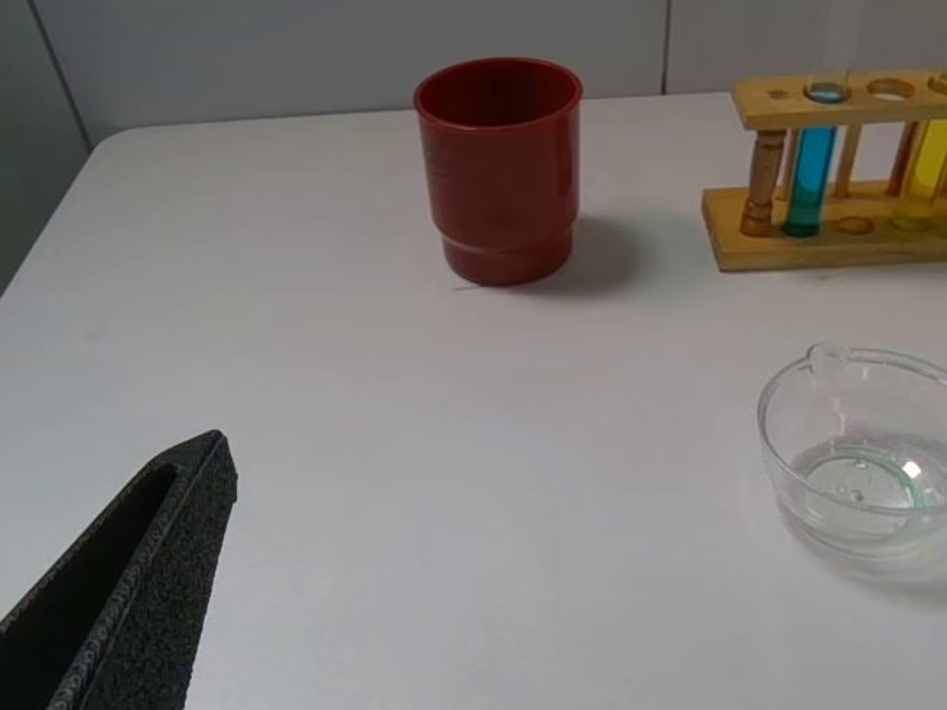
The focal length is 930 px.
<question>From this photo, how wide is the dark red cup @ [500, 104], in centimetres? Round it. Don't use digits.</question>
<answer>Seven centimetres</answer>
<question>Sanity check: how long is the dark red cup @ [500, 104] really, in centimetres? Round it. Don't use digits.</question>
<answer>Twelve centimetres</answer>
<question>the depth at the dark red cup @ [500, 104], in centimetres? Round it. Don't use digits.</question>
<answer>Forty-nine centimetres</answer>
